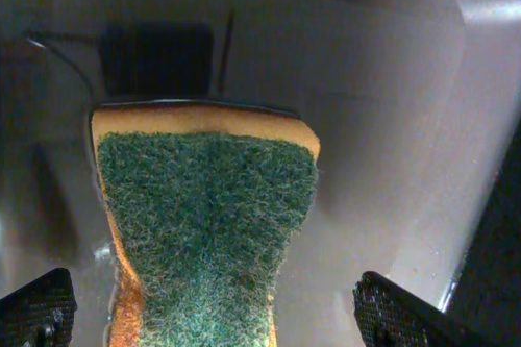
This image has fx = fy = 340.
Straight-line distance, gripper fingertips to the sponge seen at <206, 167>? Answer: 3.6 centimetres
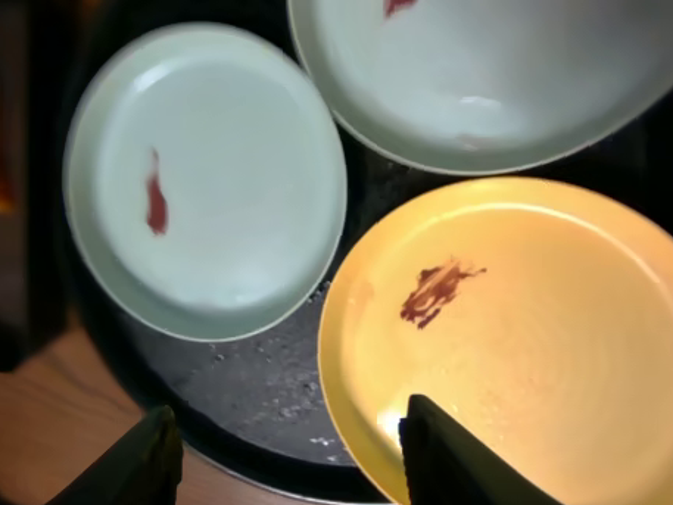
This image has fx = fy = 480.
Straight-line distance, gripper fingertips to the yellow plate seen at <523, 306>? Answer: 19.1 centimetres
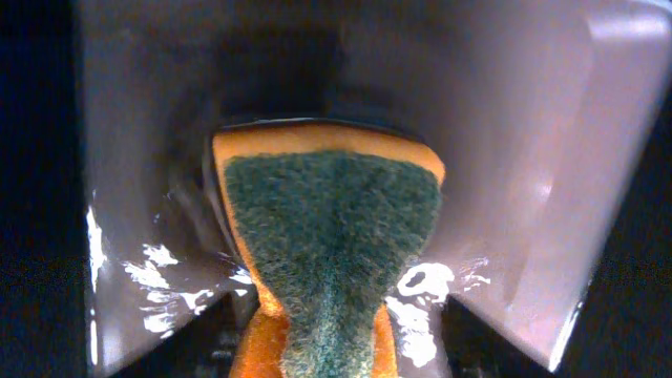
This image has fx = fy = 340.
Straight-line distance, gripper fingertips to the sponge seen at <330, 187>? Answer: 3.7 centimetres
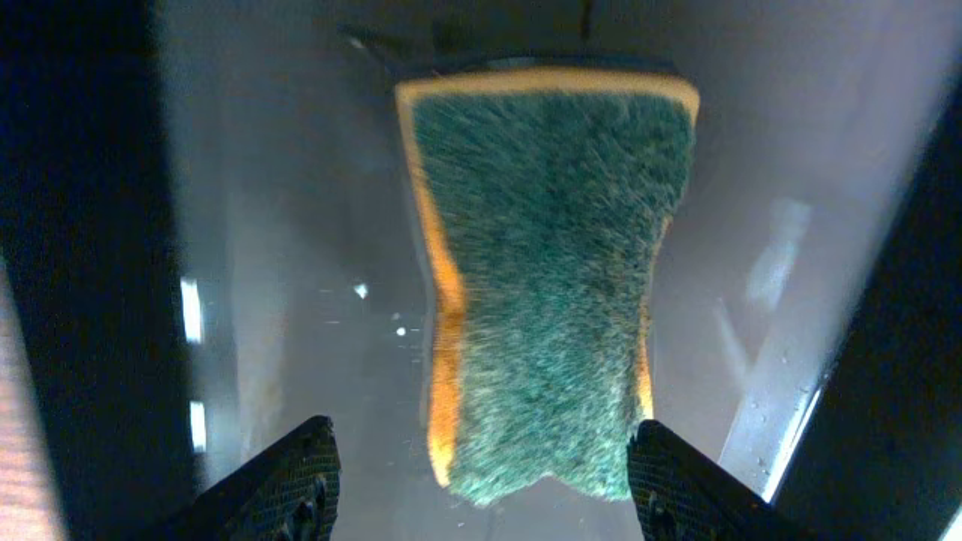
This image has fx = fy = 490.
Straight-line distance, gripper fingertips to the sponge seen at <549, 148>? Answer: 5.8 centimetres
